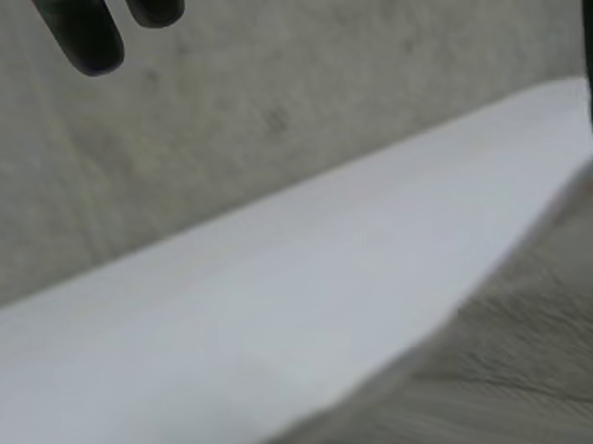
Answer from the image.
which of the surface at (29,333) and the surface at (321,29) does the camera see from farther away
the surface at (321,29)
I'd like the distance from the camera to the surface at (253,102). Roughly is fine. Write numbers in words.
six hundred eighty-eight millimetres
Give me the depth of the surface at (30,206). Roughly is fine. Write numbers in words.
five hundred ninety-six millimetres
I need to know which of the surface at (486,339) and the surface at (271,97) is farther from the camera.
the surface at (271,97)
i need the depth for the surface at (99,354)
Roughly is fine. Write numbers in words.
four hundred twenty-two millimetres
